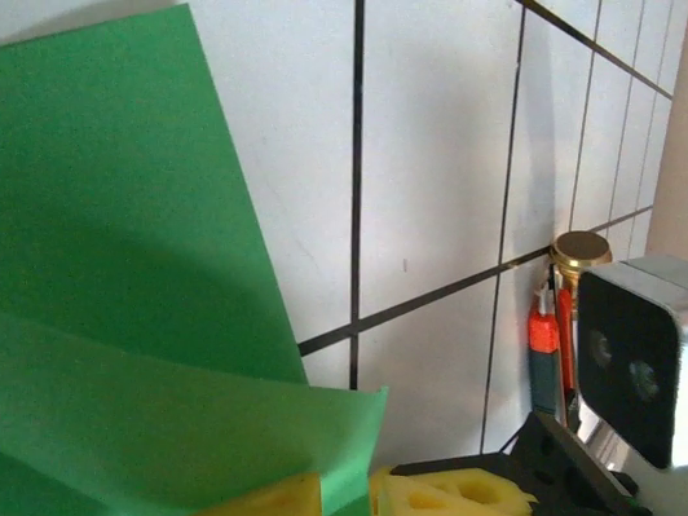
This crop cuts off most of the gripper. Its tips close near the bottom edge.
Operator: Tell the distance of the fingers tips to the red-handled screwdriver @ (548, 343). In millimetres, please.
Robot: 193 mm.
